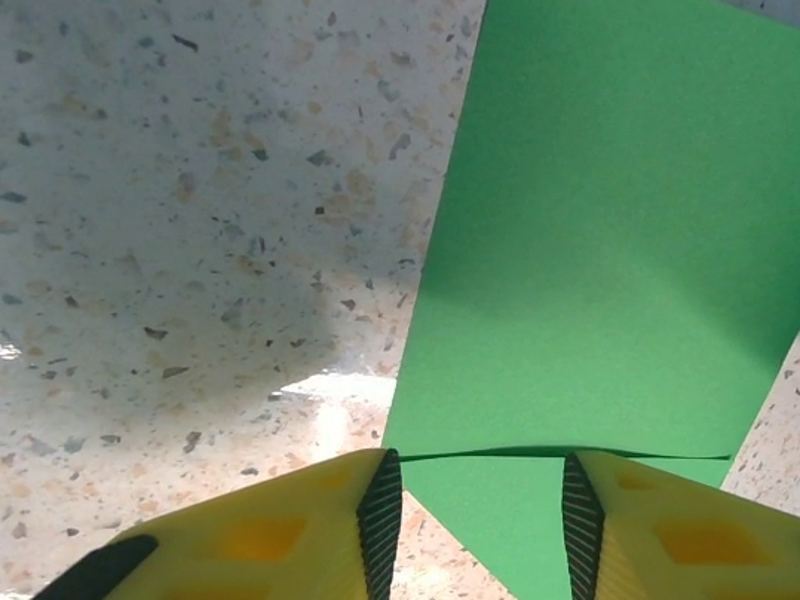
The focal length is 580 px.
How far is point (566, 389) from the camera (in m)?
0.136
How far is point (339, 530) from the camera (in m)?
0.065
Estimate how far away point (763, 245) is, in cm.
14.9
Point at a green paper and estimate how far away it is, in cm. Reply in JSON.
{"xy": [670, 153], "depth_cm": 12.4}
